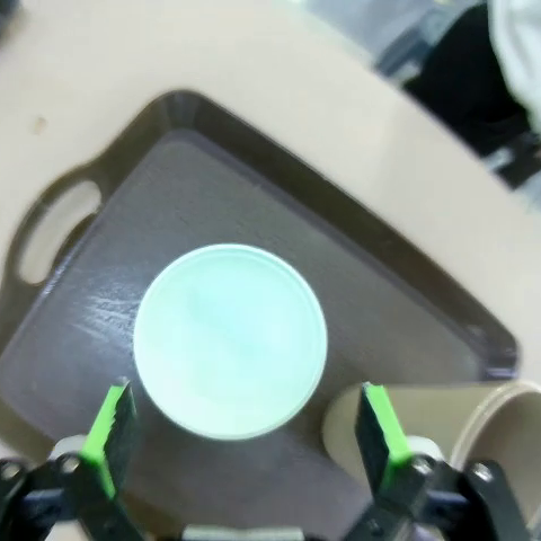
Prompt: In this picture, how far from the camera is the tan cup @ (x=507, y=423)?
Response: 0.181 metres

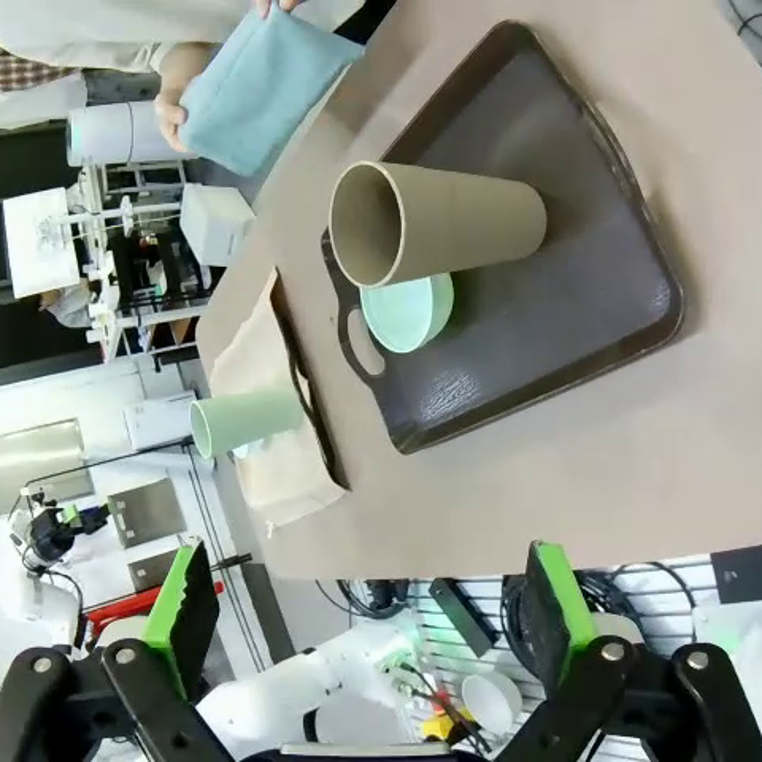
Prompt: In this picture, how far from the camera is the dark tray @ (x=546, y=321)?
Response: 0.462 metres

